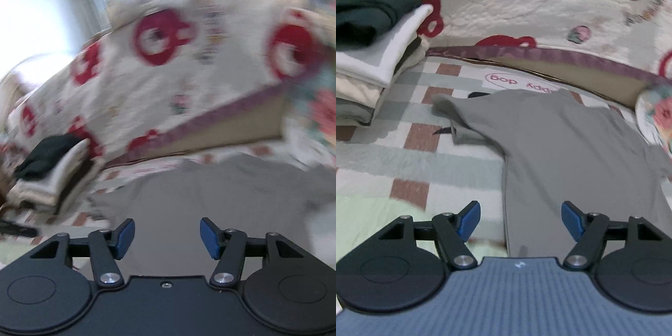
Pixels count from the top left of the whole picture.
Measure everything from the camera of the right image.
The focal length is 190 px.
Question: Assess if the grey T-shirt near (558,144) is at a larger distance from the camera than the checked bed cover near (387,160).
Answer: yes

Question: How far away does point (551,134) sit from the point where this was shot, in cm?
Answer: Somewhere near 45 centimetres.

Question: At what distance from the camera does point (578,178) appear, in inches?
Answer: 16 inches, roughly.

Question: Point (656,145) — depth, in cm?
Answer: The camera is 56 centimetres from point (656,145).

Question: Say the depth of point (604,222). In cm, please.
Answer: 9 centimetres or so.

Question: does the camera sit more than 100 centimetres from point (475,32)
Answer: no

